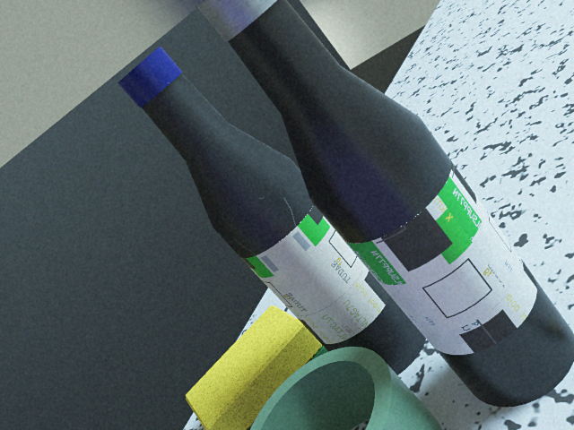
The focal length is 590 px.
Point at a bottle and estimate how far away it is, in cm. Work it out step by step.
Location: (404, 210)
Opposite edges: (333, 227), (442, 149)
Size in pixels = sqrt((442 - 333)^2 + (227 - 149)^2) = 134 px
Real size: about 5.7 cm
Depth = focal length * real size / size in pixels = 590 * 5.7 / 134 = 25.1 cm
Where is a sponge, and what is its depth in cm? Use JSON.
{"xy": [252, 371], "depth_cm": 40.9}
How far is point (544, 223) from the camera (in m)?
0.373
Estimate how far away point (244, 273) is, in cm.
91.2
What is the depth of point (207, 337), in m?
0.836
